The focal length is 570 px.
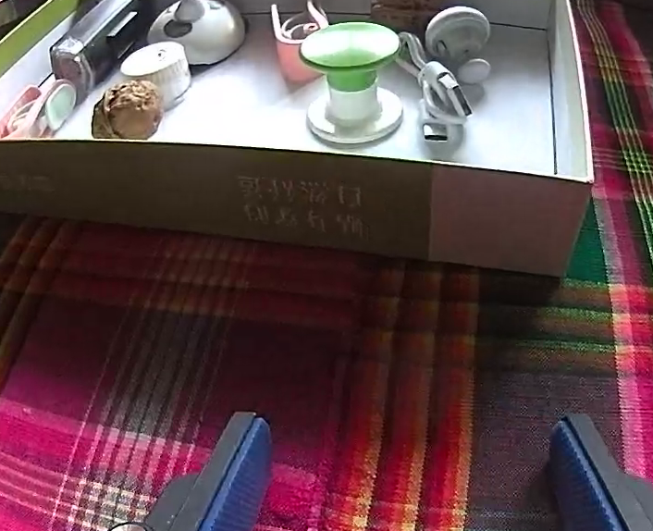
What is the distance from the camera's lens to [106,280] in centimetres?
16.4

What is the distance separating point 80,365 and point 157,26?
15.4 centimetres

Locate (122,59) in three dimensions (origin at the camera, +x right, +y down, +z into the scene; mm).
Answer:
(-99, -97, 247)

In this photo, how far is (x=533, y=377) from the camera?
0.128 m

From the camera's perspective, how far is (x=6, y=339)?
0.509 ft

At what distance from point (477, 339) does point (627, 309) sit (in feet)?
0.140

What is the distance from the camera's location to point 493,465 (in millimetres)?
116

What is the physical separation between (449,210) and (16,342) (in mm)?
130

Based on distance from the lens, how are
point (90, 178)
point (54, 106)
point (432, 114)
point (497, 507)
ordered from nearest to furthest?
1. point (497, 507)
2. point (90, 178)
3. point (432, 114)
4. point (54, 106)

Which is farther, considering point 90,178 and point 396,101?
point 396,101

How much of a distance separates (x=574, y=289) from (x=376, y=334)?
55mm

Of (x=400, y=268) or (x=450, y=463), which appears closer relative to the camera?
(x=450, y=463)

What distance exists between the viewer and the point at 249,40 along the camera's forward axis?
0.796 ft

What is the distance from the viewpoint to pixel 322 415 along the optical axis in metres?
0.129

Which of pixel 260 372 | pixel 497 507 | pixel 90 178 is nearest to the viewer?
pixel 497 507

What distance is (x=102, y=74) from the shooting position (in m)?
0.234

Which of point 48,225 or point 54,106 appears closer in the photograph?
point 48,225

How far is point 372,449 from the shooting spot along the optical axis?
0.123m

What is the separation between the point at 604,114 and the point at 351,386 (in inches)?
5.59

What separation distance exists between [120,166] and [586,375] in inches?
5.29

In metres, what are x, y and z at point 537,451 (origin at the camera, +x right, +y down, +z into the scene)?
(0.046, 0.042, 0.116)

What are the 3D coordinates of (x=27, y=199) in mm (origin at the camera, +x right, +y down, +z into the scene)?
(-104, -23, 177)

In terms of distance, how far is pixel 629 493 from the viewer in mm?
77
